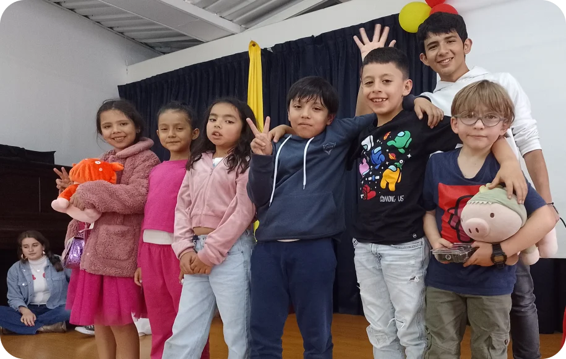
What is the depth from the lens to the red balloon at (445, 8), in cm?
310.4
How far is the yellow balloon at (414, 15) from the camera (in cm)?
329.5
